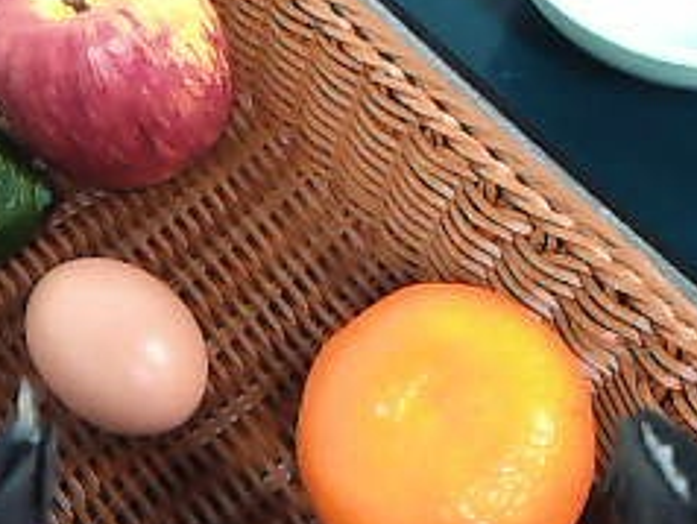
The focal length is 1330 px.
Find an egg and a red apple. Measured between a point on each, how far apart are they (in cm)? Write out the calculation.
Egg: at (118, 346), depth ≈ 36.3 cm
Red apple: at (106, 60), depth ≈ 37.3 cm
Difference in the image plane ≈ 7.9 cm
Depth difference = 37.3 - 36.3 = 1.0 cm
Straight-line distance = sqrt(difference in the image plane^2 + depth difference^2) = sqrt(7.9^2 + 1.0^2) = 8.0 cm
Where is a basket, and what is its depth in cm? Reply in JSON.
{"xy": [358, 182], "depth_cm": 40.9}
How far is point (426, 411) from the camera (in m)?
0.32
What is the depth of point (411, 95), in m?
0.38
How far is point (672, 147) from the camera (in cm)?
42.0
